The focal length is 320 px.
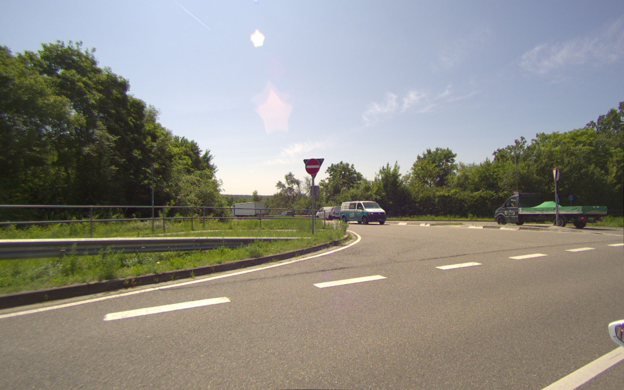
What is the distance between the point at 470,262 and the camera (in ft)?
24.2

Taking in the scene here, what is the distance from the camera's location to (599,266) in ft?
23.2

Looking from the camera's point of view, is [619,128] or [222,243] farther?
[619,128]

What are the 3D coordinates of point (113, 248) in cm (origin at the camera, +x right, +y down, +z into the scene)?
(-344, 84, 548)

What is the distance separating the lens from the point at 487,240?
11363 mm

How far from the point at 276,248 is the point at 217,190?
100ft

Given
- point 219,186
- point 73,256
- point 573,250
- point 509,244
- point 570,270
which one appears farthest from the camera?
point 219,186

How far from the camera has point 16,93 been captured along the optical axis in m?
15.9

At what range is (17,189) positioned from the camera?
18.3 meters

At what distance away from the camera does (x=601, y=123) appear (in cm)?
4415

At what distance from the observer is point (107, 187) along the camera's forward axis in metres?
20.4

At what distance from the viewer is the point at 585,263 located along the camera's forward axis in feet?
24.6

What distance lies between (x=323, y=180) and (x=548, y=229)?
42.6 m

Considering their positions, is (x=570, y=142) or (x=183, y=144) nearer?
(x=183, y=144)

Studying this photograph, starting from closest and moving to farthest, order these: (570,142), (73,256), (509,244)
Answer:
(73,256)
(509,244)
(570,142)

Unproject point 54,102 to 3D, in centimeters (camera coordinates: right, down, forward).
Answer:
(-1525, -537, 1878)

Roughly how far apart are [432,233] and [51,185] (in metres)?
23.3

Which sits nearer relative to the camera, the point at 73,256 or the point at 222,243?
the point at 73,256

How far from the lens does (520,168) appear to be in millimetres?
37724

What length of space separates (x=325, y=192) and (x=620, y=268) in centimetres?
4995

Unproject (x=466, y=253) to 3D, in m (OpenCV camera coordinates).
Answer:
(4.02, 1.42, 8.46)

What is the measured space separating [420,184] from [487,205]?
8.42m

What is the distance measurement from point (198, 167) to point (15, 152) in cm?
2553
